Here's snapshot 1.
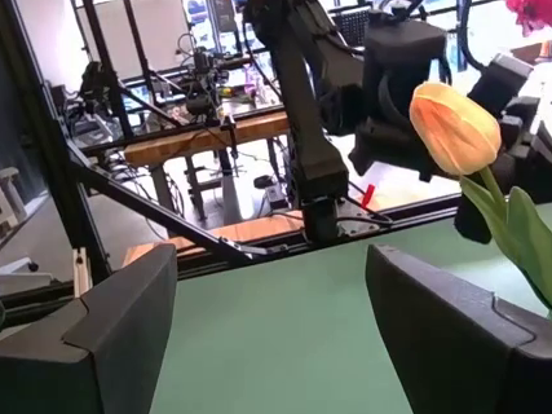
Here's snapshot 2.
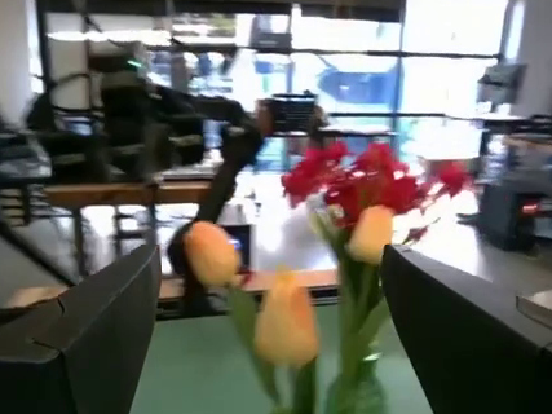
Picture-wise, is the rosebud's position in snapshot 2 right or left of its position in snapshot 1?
Left.
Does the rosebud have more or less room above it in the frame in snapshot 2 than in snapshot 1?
More.
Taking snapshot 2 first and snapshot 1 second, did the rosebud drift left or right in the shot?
Right.
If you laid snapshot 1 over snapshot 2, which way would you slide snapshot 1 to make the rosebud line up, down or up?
Down.
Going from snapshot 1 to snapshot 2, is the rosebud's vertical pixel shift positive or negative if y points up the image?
Negative.
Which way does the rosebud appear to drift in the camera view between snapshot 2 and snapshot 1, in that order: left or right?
Right.
